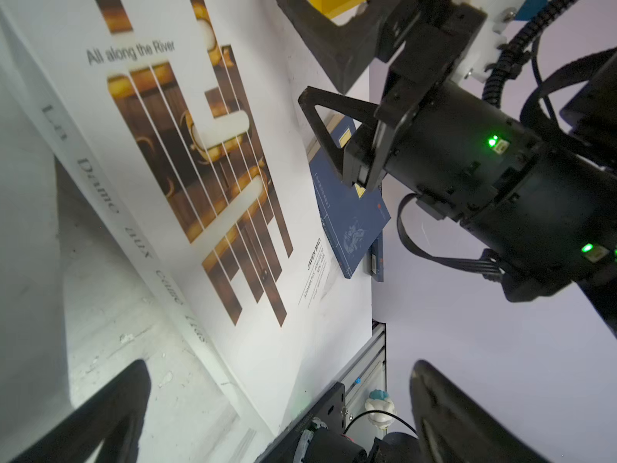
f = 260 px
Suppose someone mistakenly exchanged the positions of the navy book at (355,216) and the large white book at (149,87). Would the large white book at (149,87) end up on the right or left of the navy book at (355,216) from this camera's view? right
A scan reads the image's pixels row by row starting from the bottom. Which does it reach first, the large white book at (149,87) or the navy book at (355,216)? the navy book
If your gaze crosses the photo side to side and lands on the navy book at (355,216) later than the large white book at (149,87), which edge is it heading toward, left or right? right
